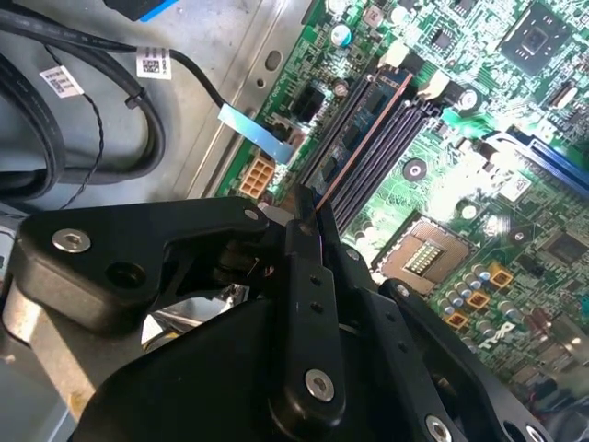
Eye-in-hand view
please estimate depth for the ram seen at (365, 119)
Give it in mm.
163 mm.
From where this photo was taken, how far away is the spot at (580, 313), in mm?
It's 222 mm away.
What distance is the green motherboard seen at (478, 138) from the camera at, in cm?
The depth is 17.3 cm.
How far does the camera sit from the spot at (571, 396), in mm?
About 201 mm.
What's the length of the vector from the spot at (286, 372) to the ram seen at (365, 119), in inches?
Close to 5.1 in.
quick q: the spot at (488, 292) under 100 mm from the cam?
No
